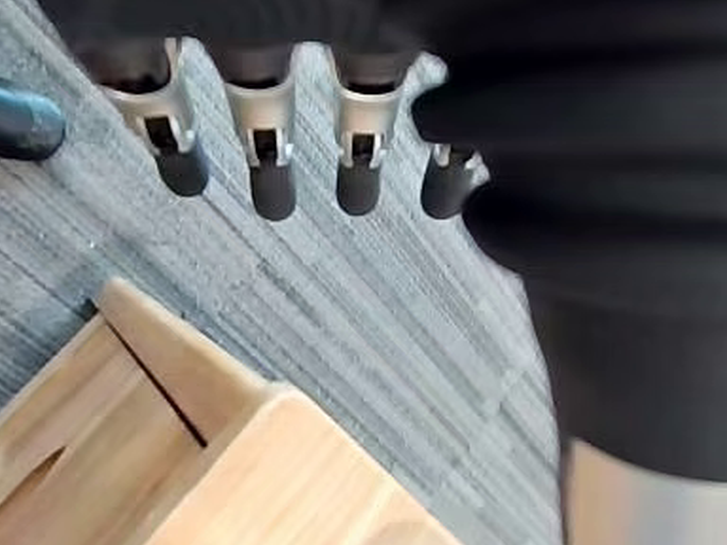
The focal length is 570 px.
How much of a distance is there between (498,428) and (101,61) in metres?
0.882

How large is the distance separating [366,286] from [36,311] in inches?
15.59

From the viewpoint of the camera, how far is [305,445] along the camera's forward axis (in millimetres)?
252

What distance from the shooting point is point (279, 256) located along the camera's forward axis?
713 mm

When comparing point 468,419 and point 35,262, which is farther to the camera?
point 468,419

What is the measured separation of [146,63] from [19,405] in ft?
1.739

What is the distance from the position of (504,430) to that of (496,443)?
2.4 cm

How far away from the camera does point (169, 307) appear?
654 millimetres

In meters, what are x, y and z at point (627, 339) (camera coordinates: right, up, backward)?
(0.029, -0.008, -0.065)

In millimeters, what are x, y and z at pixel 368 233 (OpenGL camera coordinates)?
(5, 51, -767)

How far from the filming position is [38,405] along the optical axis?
1.651ft

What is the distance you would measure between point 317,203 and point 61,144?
0.295 meters

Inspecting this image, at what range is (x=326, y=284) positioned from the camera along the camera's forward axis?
2.458 feet

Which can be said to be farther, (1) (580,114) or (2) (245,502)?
(2) (245,502)

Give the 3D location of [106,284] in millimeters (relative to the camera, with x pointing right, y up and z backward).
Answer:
(-280, -14, -610)

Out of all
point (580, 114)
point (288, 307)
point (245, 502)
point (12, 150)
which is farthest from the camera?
point (288, 307)

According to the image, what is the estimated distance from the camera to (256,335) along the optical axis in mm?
714

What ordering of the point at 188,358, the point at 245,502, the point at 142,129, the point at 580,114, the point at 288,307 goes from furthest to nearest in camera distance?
the point at 288,307 → the point at 188,358 → the point at 245,502 → the point at 142,129 → the point at 580,114

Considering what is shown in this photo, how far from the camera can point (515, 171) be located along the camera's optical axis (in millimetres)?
67

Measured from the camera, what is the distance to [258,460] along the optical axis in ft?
0.802

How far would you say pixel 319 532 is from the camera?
0.252 metres

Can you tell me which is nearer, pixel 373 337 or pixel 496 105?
pixel 496 105

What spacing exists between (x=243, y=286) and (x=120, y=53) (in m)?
0.589
